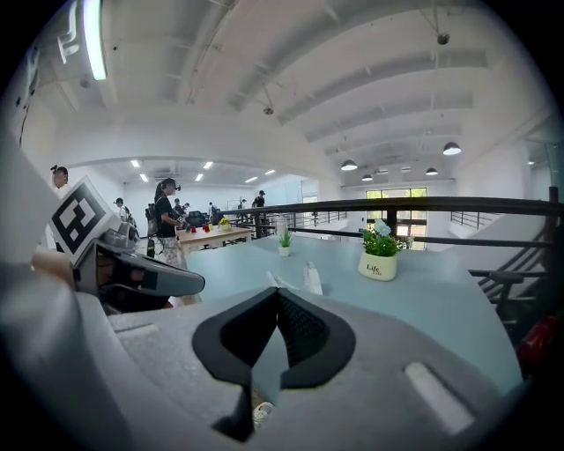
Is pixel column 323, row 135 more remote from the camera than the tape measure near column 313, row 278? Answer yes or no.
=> Yes.
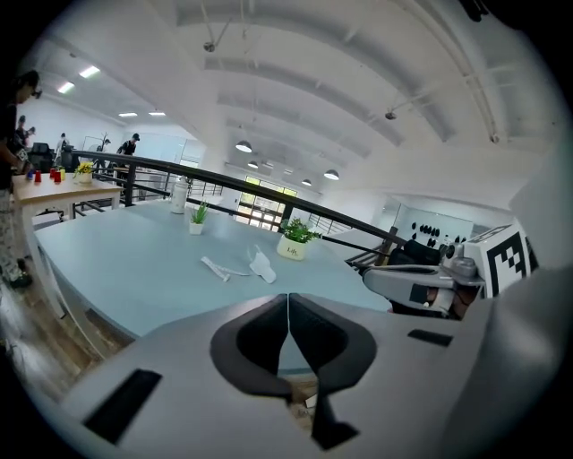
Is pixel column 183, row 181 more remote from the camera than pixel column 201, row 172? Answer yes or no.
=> No.
